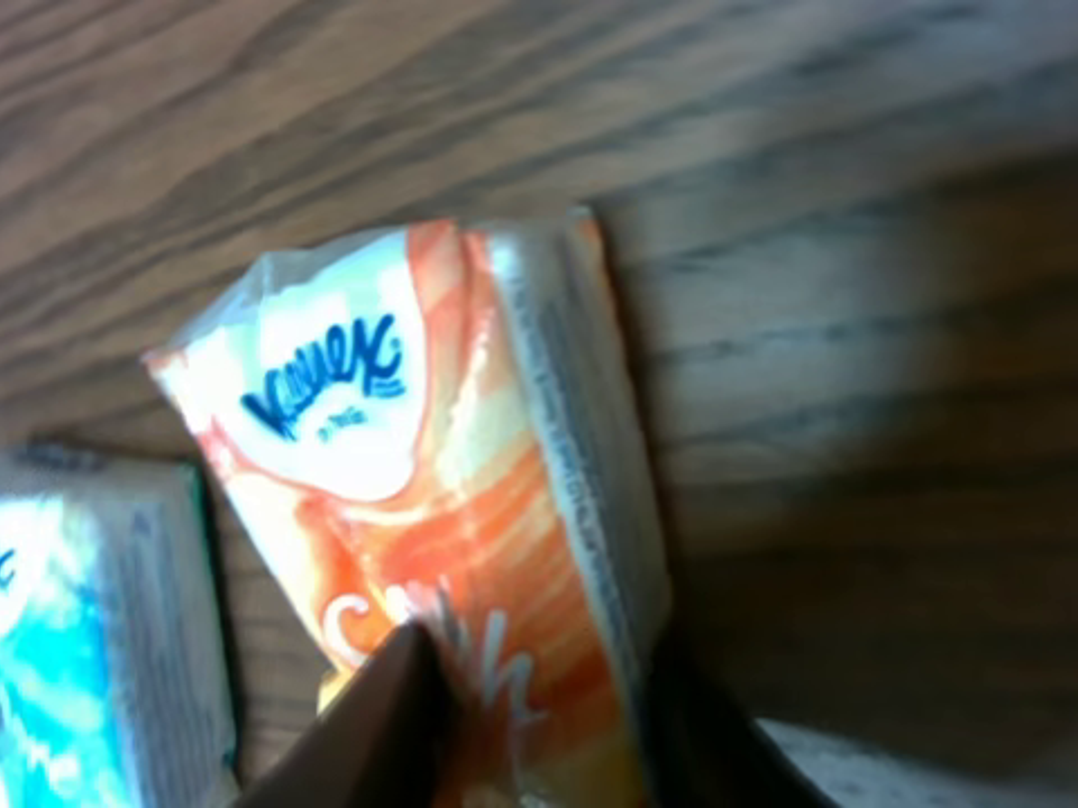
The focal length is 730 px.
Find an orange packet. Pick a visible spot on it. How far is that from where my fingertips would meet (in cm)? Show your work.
Where the fingertips would meet: at (558, 668), depth: about 9.5 cm
Orange packet: at (394, 382), depth: about 7.2 cm
Ahead = object depth - fingertip depth = 7.2 - 9.5 = -2.3 cm
Right of the fingertips: about -1.6 cm
Down from the fingertips: about -3.7 cm
Distance = sqrt(ahead^2 + right^2 + down^2) = sqrt((-2.3)^2 + (-1.6)^2 + (-3.7)^2) = 4.6 cm
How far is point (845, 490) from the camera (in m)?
0.08
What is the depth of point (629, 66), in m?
0.08
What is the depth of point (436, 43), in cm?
9.2
